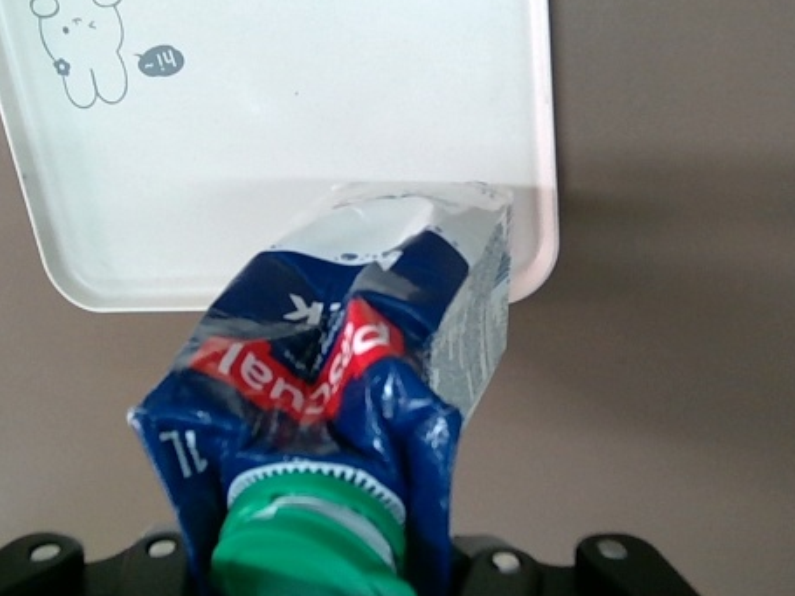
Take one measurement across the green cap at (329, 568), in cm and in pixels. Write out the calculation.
Actual size ~ 2.7 cm
Endpoints: (212, 568), (399, 568)
Size in the image = 399 - 212 = 187 px
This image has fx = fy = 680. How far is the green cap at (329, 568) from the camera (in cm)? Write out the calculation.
Distance from the camera = focal length * actual size / size in the image = 680 * 2.7 / 187 = 9.8 cm
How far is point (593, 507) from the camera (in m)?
0.385
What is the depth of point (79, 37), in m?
0.375
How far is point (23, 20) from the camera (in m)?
0.380
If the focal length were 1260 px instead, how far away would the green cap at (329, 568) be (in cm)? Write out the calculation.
Distance from the camera = focal length * actual size / size in the image = 1260 * 2.7 / 187 = 18.2 cm
